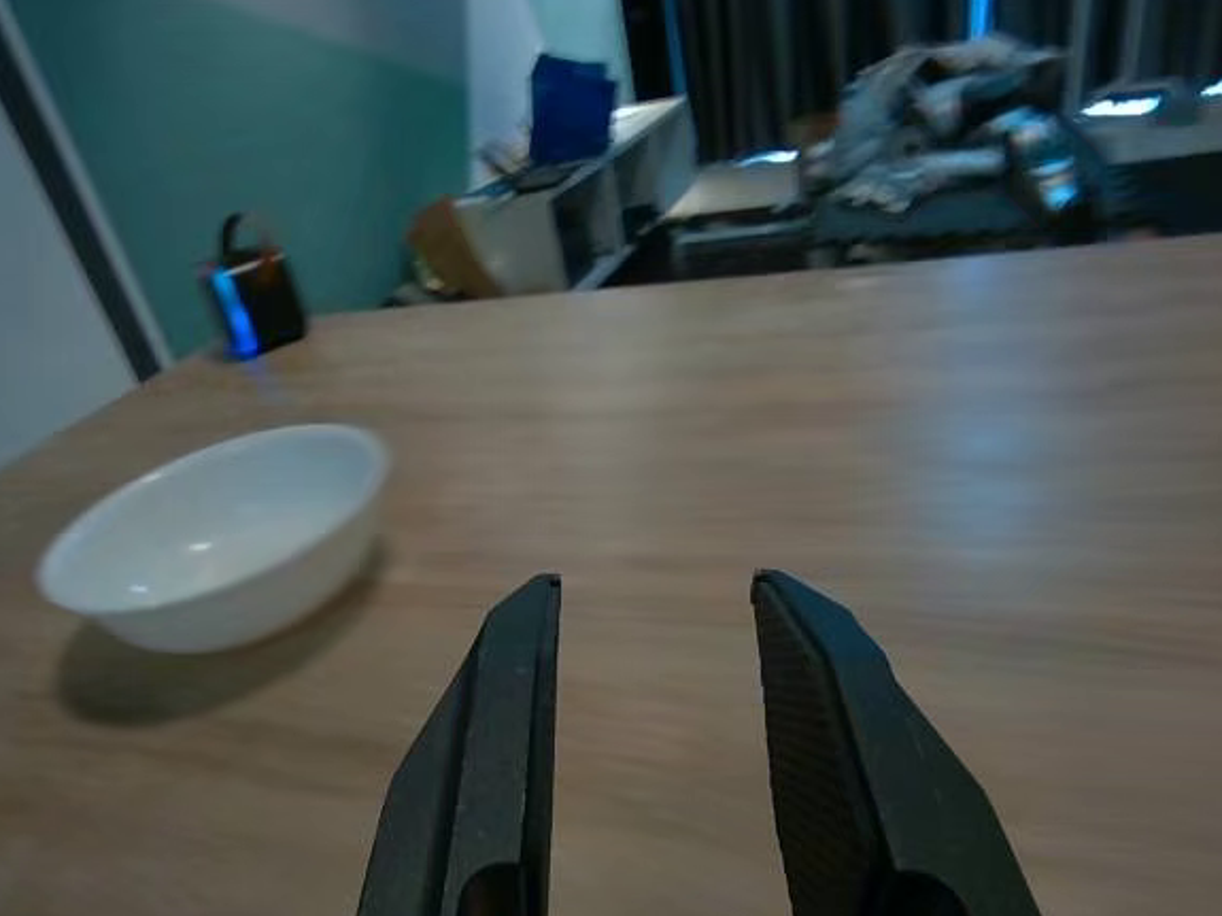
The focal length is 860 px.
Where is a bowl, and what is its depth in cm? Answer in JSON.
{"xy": [219, 534], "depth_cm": 38.9}
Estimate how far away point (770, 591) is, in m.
0.10
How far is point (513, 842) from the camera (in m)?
0.07
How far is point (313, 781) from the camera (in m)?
0.27
